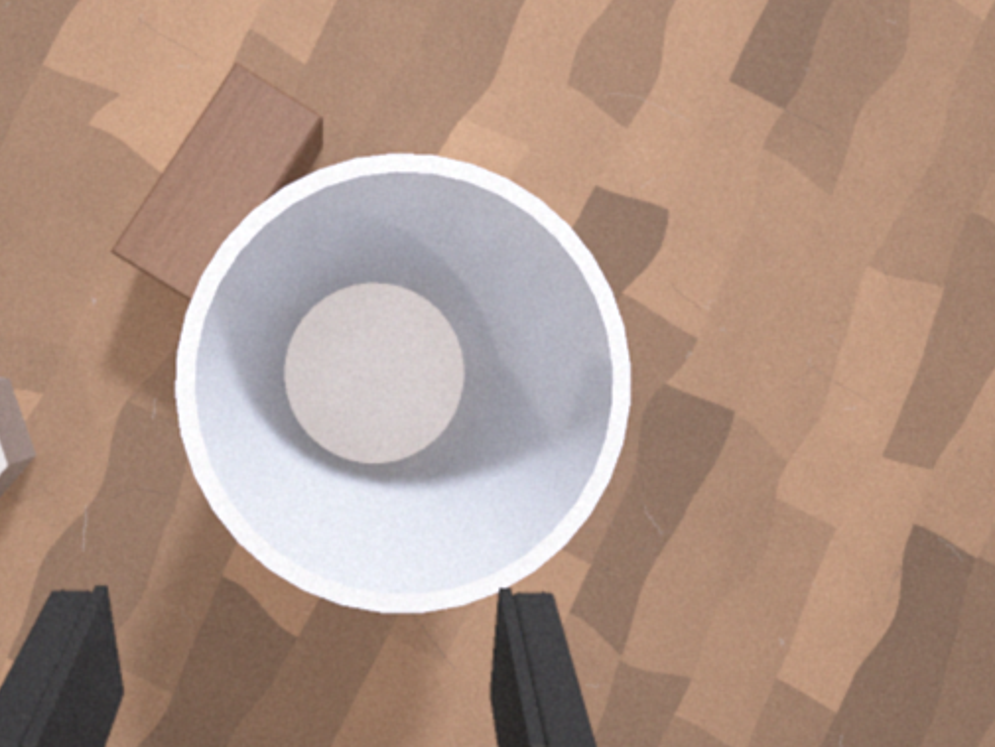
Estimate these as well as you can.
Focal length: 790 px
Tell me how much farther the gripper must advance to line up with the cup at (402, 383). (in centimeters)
10.6 centimeters
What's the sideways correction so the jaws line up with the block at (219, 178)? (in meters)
0.028 meters left
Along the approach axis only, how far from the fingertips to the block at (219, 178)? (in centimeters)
10.1 centimeters
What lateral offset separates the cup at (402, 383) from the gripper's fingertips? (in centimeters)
1.8 centimeters right
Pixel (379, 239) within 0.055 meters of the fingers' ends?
no
